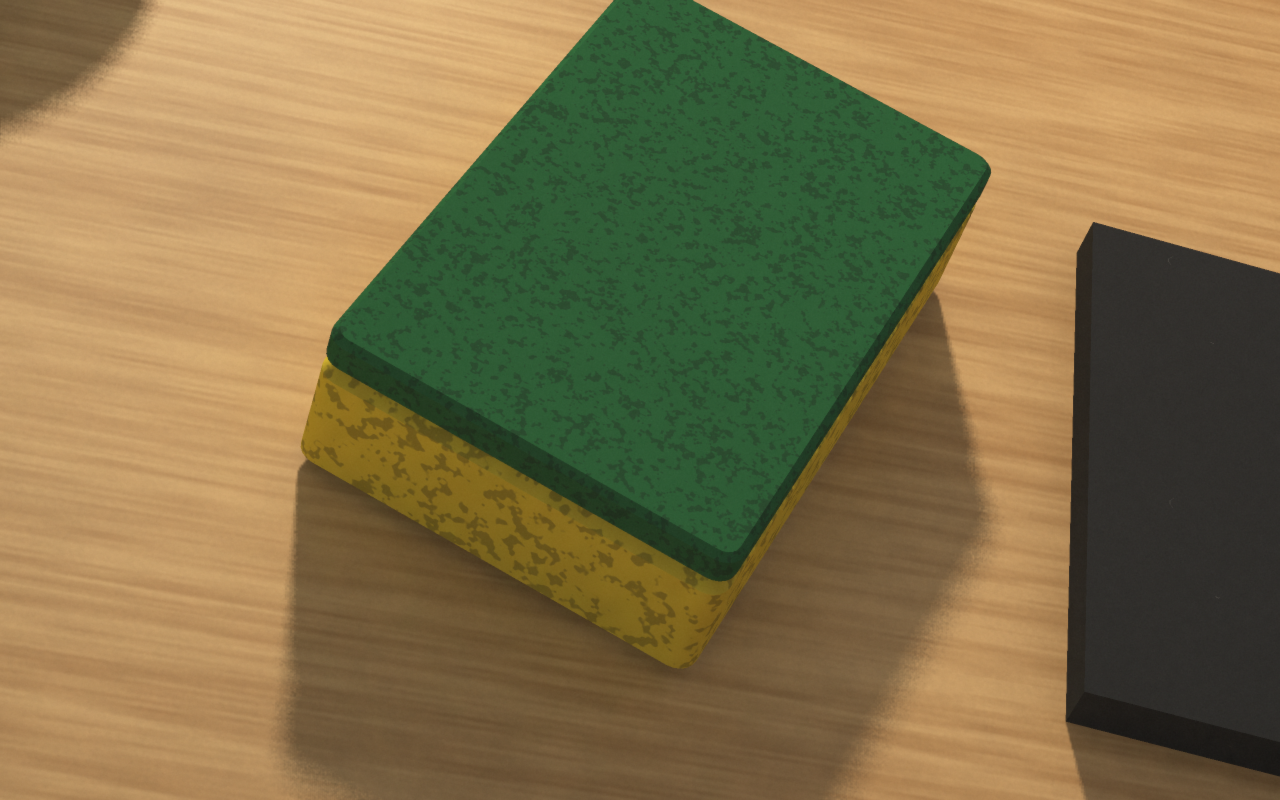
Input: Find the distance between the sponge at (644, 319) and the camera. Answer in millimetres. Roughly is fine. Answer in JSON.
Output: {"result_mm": 417}
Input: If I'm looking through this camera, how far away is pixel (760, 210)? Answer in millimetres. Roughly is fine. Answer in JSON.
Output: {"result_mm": 437}
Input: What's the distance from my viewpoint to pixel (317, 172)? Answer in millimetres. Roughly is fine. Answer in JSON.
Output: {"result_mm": 457}
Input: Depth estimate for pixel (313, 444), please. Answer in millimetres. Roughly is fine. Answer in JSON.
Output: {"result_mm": 415}
